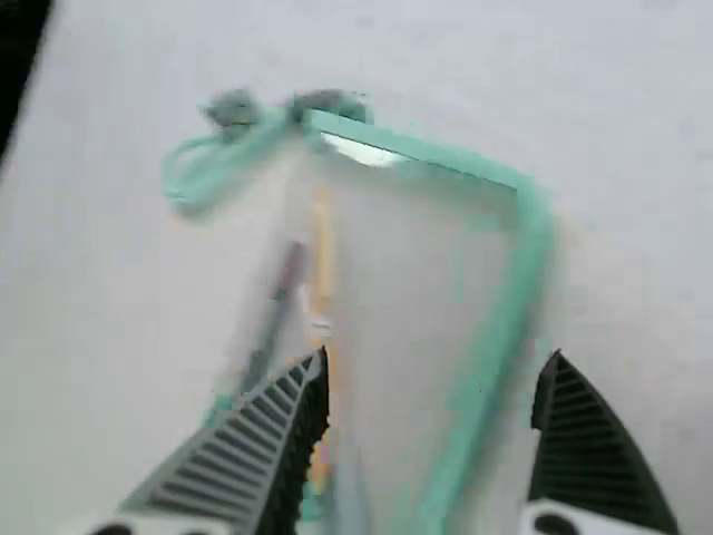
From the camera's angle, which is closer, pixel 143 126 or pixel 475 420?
pixel 475 420

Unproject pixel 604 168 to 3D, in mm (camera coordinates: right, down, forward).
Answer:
(106, -43, 218)

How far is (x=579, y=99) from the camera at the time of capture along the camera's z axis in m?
0.224

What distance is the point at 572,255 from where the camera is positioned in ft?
0.719

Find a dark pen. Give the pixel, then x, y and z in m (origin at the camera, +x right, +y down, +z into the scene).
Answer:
(284, 290), at (-0.040, 0.012, 0.271)

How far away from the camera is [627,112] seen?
0.708 ft

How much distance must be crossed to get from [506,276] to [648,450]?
3.48 inches

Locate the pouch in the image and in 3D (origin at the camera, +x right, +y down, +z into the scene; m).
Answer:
(425, 290), at (0.032, 0.011, 0.241)

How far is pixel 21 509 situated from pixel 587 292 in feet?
1.211

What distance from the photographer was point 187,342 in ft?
0.962

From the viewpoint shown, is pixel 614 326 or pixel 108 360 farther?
pixel 108 360

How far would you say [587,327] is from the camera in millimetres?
214

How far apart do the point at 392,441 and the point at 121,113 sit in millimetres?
267

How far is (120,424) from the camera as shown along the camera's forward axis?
30.5 cm

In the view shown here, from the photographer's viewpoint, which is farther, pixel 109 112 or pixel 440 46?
pixel 109 112

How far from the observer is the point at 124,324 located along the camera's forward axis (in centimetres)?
31.2

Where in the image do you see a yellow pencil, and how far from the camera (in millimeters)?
(324, 262), 263 millimeters

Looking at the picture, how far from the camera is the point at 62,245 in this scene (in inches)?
13.37

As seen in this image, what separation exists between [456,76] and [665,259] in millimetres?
125

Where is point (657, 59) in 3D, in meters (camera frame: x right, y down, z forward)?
(0.126, -0.088, 0.213)
